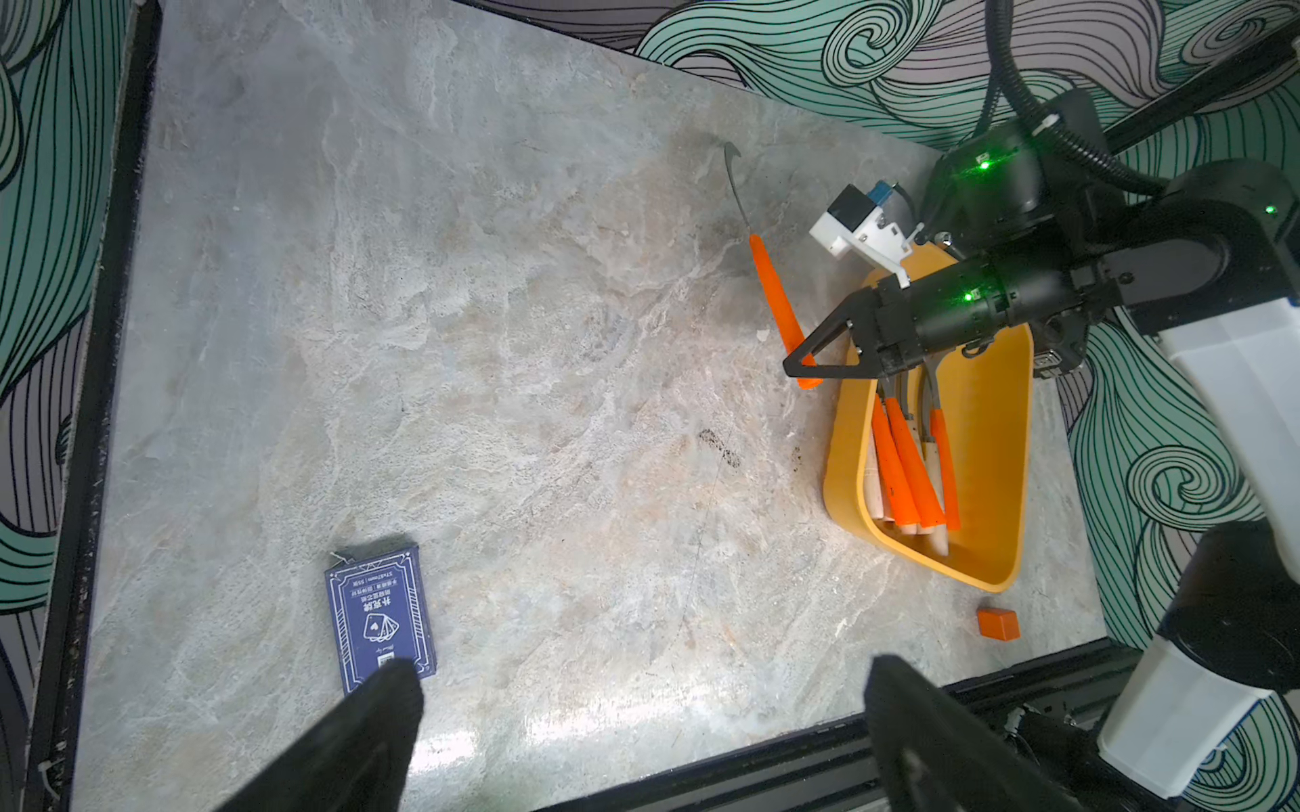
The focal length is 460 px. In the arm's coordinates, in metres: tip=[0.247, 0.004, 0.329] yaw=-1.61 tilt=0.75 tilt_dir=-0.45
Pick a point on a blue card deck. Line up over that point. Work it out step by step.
Blue card deck: at (376, 590)
Going straight down, the gripper lands at: (511, 552)
Offset right in the image ≈ -0.097 m
Offset up in the image ≈ -0.020 m
Image right, in the arm's axes = (cos(yaw), sin(yaw)) = (cos(-1.61), sin(-1.61)) = (-0.039, -0.999)
Image up, in the arm's axes = (-sin(yaw), cos(yaw)) = (0.999, -0.039)
Move = offset right × image right + offset up × image up = -0.097 × (-0.039, -0.999) + (-0.020) × (0.999, -0.039) = (-0.016, 0.098) m
New position = tip + move = (0.247, 0.004) + (-0.016, 0.098) = (0.231, 0.102) m
Length of the move = √((-0.016)² + 0.098²) = 0.099 m
Lined up to begin with (within 0.02 m)? 0.099 ≥ 0.02, so no
